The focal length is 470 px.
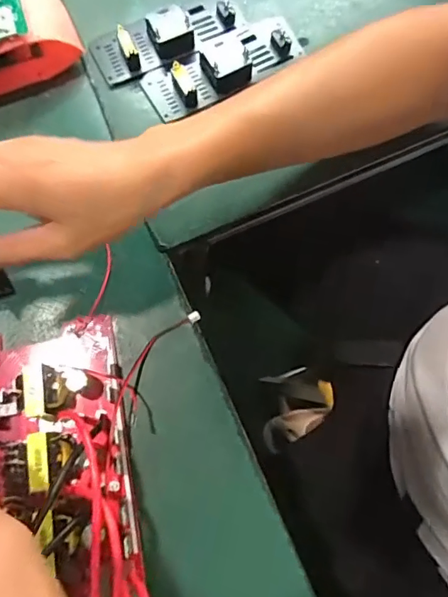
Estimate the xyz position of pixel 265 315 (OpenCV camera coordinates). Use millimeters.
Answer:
(39, 10, 507)

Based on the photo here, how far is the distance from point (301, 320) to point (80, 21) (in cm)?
37.6

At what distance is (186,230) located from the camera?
1.240ft

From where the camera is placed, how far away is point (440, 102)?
0.30 meters

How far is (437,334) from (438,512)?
5.51 inches

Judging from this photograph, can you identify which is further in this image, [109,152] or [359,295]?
[359,295]

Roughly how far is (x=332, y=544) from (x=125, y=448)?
284mm

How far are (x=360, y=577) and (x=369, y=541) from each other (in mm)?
32

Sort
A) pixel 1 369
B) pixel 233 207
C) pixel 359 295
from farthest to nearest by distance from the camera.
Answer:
pixel 359 295 > pixel 233 207 > pixel 1 369

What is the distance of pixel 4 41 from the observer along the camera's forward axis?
33.9 cm

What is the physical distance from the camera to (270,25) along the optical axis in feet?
1.33

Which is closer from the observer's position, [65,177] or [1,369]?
[65,177]

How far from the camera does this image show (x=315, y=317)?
505 mm

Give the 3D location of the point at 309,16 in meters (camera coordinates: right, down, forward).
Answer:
(0.079, -0.270, 0.420)

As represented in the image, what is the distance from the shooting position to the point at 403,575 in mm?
513

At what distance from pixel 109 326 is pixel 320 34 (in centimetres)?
32.6

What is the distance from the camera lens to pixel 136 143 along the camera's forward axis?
277mm

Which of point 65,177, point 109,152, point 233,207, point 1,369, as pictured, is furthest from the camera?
point 233,207

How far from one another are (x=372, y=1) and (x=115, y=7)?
25.5 centimetres

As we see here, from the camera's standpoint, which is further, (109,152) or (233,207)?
(233,207)

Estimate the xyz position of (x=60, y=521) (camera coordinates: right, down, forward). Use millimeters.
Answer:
(-103, 132, 304)

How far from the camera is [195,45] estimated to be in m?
0.40

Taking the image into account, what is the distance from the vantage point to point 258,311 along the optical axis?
507mm
